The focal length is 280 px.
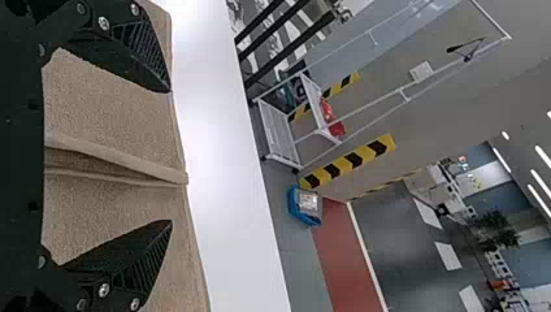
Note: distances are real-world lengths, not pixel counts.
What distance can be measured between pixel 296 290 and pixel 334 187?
0.96m

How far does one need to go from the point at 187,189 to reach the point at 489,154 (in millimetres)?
12154

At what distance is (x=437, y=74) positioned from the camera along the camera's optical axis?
6.007ft

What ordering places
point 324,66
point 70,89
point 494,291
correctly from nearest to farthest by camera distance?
point 70,89 < point 324,66 < point 494,291

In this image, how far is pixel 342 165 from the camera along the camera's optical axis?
6.938 ft

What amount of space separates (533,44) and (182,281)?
2091 mm

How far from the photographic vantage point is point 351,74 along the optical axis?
2.27 metres

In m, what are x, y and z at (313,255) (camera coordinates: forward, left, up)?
(1.995, -0.242, -0.713)

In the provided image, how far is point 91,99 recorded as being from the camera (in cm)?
27.8

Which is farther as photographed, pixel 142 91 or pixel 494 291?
pixel 494 291

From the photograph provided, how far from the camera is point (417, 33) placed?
6.606 feet

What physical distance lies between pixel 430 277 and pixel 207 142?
472.2 cm

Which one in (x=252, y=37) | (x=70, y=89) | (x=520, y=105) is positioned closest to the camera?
(x=70, y=89)

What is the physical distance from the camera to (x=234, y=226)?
1.238ft

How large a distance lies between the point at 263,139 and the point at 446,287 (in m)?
4.31

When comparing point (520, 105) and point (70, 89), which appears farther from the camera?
point (520, 105)

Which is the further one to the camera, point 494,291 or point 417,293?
point 494,291

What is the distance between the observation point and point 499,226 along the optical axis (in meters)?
10.24

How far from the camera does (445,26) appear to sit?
1893 mm

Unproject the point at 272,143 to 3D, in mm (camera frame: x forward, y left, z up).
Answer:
(2111, 55, 83)

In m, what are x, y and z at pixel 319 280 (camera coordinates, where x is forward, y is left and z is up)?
(1.898, -0.266, -0.846)

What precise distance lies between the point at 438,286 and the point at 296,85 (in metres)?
3.79

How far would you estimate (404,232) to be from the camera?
13.799 ft
